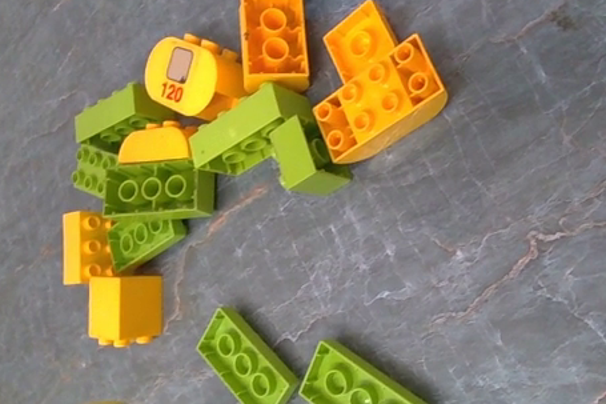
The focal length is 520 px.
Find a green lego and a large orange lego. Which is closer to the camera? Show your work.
Green lego: at (241, 359), depth ≈ 29.2 cm
Large orange lego: at (87, 260), depth ≈ 34.0 cm
Compare the depths: 29.2 < 34.0
Closer to the camera: green lego
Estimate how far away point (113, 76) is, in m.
0.38
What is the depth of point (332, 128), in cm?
25.4
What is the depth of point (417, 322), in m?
0.25
